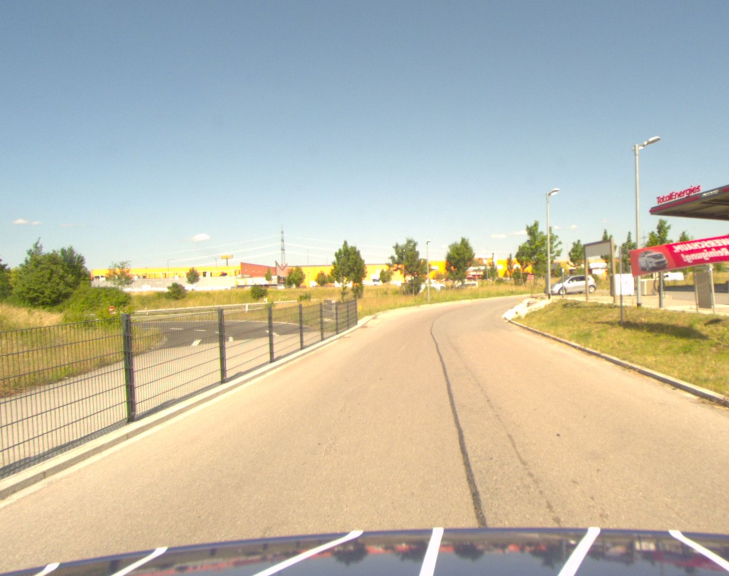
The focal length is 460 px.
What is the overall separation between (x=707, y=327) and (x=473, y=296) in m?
29.0

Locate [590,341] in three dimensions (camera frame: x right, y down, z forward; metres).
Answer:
(6.08, 1.44, 11.46)

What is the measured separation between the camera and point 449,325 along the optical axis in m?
21.1

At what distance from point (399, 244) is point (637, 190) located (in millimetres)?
35109

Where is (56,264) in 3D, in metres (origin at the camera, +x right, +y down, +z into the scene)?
(-50.87, -3.88, 88.36)

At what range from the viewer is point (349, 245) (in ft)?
125

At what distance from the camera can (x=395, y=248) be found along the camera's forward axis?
47366mm

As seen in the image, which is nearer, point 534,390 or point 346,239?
point 534,390

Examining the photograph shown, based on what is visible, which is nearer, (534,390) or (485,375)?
(534,390)

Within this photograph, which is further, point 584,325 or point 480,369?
point 584,325

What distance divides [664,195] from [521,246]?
18.3 m

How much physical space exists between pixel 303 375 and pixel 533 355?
17.9ft

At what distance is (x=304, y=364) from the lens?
11.9 m

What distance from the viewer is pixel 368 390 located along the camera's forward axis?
811 centimetres

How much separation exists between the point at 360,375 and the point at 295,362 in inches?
111

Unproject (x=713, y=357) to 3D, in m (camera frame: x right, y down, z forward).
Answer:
(6.38, 1.27, 7.46)

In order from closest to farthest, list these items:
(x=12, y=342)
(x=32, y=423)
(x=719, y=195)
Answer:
(x=32, y=423) < (x=12, y=342) < (x=719, y=195)

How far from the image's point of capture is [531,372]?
8.83 m

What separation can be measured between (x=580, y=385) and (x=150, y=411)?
277 inches

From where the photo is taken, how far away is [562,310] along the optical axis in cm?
1781

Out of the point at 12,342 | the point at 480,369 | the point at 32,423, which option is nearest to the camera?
the point at 32,423

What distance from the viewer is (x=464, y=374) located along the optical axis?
903 cm

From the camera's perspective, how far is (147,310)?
7057 centimetres
